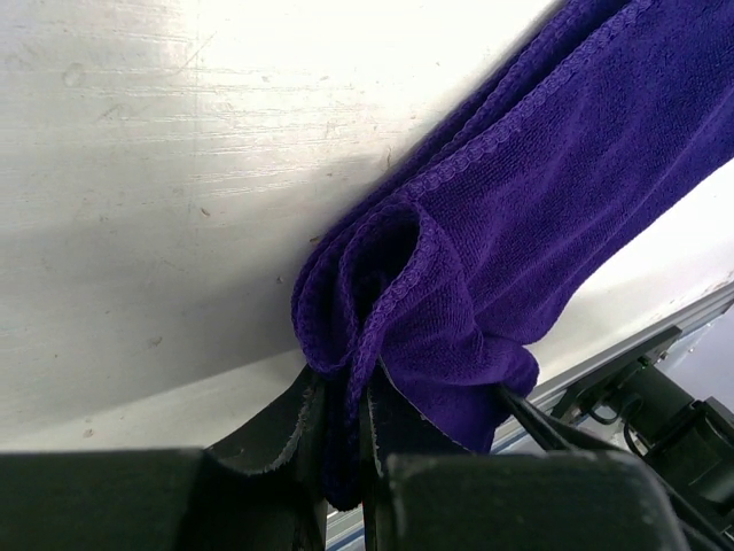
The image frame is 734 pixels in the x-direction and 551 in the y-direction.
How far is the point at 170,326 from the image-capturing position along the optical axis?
11.7cm

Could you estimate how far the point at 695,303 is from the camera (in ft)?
1.66

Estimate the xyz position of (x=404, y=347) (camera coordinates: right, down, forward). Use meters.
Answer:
(0.010, 0.023, 0.152)

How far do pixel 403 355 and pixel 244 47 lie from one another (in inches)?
4.16

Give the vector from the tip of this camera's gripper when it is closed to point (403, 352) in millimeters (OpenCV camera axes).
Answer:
(18, 1, 6)

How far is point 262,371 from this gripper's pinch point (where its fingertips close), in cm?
3.0

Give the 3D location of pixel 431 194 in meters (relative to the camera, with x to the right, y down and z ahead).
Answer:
(0.016, -0.024, 0.128)

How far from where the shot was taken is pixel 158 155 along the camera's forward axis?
0.288 feet

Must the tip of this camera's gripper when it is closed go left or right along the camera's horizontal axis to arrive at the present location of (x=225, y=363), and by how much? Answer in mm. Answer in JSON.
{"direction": "left", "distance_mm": 38}

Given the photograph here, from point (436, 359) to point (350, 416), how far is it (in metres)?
0.06

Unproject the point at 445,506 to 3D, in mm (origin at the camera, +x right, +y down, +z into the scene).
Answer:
(5, 16, 31)

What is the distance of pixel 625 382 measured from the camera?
444 mm

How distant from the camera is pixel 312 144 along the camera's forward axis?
0.10m

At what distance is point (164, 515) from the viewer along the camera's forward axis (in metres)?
0.03

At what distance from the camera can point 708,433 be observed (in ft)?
1.26

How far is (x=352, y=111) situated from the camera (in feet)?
0.35

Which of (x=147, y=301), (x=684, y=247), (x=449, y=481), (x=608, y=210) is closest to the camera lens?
(x=449, y=481)

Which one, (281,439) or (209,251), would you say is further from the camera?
(209,251)

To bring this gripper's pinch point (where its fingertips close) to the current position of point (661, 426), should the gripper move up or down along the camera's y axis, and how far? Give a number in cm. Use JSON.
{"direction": "down", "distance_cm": 11.4}

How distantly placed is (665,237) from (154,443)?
1.032 feet

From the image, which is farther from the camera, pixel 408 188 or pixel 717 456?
pixel 717 456

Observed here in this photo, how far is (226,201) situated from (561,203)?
12.1cm

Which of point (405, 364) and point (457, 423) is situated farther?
point (457, 423)

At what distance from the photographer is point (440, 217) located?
0.14m

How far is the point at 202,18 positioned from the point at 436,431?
84mm

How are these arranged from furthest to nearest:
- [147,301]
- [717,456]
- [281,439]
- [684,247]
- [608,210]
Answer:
[717,456] → [684,247] → [608,210] → [147,301] → [281,439]
